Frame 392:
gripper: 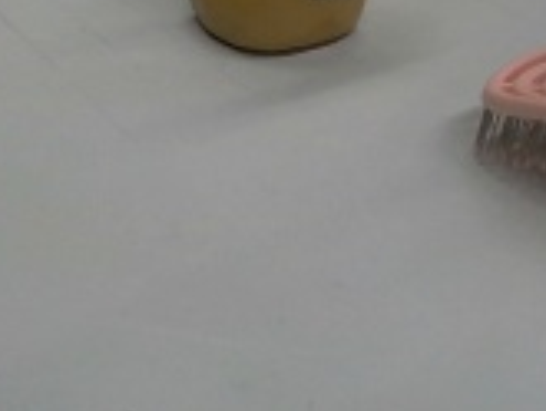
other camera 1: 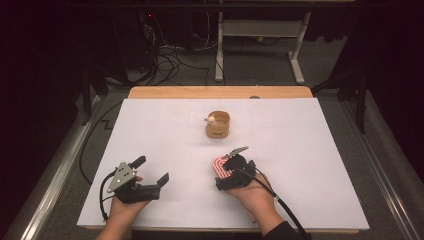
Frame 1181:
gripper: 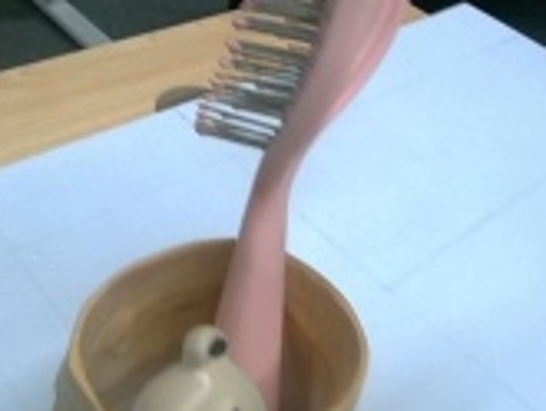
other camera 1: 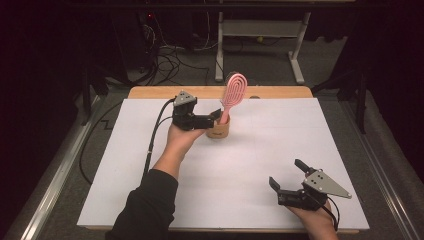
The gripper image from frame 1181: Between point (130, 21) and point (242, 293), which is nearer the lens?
Point (242, 293).

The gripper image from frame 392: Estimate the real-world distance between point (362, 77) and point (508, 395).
16.5 centimetres.

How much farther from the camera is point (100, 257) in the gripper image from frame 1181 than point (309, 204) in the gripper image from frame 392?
5.6 centimetres.

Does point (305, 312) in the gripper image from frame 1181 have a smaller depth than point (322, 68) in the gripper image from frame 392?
Yes.

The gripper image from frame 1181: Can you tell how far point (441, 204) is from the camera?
36.5 centimetres.

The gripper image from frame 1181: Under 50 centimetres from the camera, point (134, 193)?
Yes.

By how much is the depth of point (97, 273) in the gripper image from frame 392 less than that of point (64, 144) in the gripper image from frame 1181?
16.3 centimetres.

